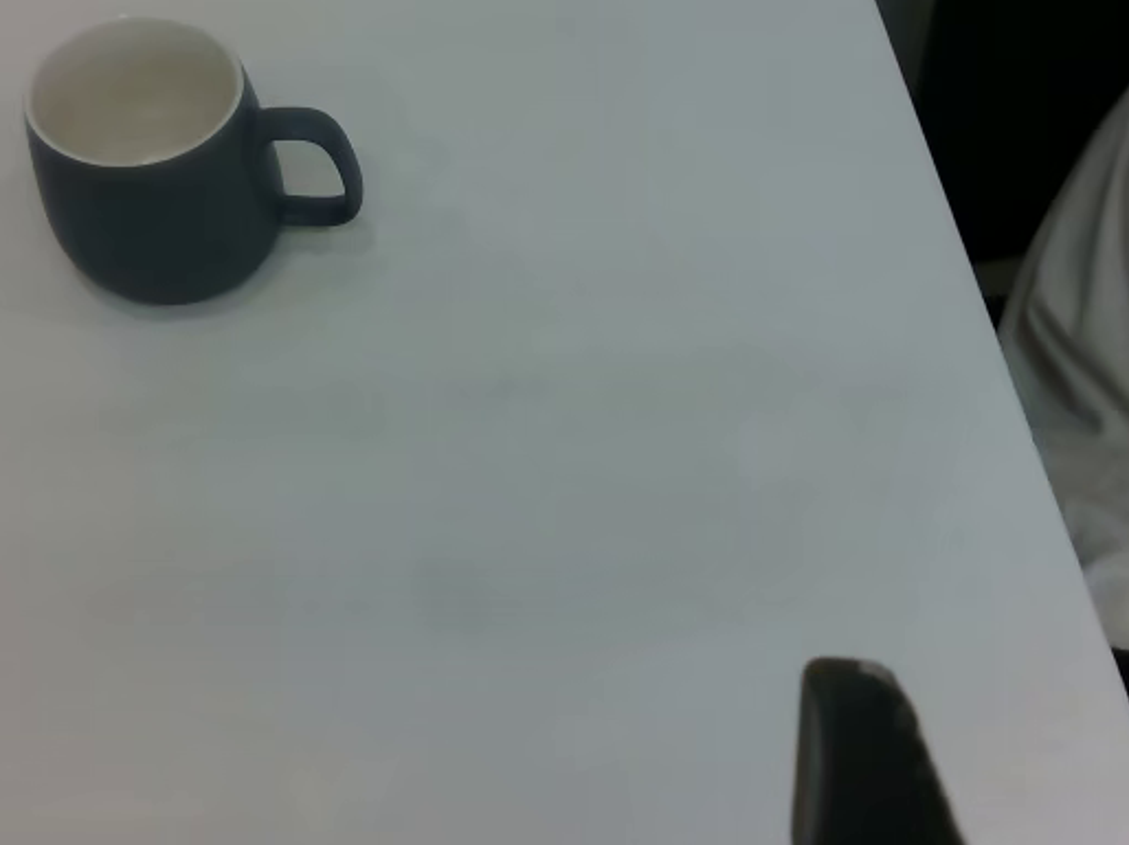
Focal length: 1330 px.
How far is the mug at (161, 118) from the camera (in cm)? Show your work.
Real size ≈ 11.5 cm
Endpoints: (106, 23), (250, 272)
Size in pixels = √((250 - 106)² + (272 - 23)²) = 288 px
Depth = focal length · real size / size in pixels = 1330 · 11.5 / 288 = 53.1 cm
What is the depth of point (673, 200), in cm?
61.5
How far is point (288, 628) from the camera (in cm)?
49.6
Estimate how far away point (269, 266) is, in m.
0.58
